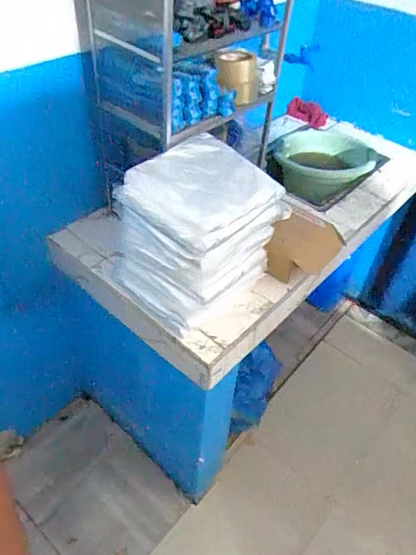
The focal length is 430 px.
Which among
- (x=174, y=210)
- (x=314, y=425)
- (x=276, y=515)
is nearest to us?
(x=174, y=210)

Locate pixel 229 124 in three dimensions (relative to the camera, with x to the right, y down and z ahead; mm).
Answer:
(53, -378, 1058)

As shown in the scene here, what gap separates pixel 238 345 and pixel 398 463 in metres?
1.212

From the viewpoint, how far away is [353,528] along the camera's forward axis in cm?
153.0

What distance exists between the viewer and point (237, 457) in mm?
1583

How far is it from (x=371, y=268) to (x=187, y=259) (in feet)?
4.374

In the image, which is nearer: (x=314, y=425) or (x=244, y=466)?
(x=244, y=466)

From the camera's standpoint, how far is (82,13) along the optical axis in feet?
2.831

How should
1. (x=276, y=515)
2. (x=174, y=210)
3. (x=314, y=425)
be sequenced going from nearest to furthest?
(x=174, y=210) → (x=276, y=515) → (x=314, y=425)

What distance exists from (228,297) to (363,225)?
529 millimetres

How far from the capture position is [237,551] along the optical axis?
136.8 cm

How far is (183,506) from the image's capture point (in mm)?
1471

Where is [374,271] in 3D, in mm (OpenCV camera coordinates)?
(744, -27, 1914)

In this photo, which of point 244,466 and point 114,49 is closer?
point 114,49

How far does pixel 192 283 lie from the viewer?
0.848 metres

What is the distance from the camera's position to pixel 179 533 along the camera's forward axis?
1410mm

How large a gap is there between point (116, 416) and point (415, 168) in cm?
134.1

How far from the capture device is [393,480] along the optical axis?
168.0cm

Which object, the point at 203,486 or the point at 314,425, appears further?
the point at 314,425

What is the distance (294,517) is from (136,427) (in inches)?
24.80

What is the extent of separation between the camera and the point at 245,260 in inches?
36.21

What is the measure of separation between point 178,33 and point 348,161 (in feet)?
2.448

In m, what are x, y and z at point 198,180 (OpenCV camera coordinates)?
(-0.018, -0.189, 0.836)
